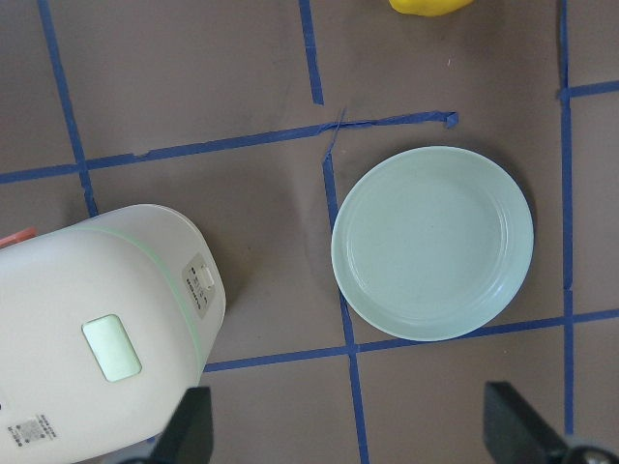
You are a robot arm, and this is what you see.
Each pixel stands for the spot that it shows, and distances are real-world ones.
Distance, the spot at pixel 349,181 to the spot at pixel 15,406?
Straight line: 328 mm.

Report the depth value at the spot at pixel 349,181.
451 mm.

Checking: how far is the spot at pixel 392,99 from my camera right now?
It's roughly 433 mm from the lens.

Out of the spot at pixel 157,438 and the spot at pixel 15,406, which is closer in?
Going with the spot at pixel 15,406.

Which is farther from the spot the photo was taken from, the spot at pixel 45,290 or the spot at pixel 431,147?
The farther one is the spot at pixel 431,147.

